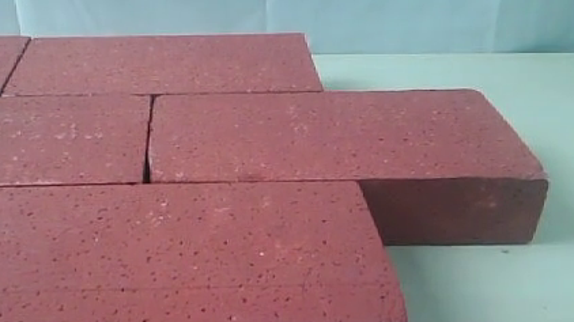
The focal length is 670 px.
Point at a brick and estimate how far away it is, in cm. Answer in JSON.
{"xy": [449, 175], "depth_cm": 39.3}
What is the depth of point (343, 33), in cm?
67.6
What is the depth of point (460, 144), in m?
0.42
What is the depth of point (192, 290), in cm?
31.6
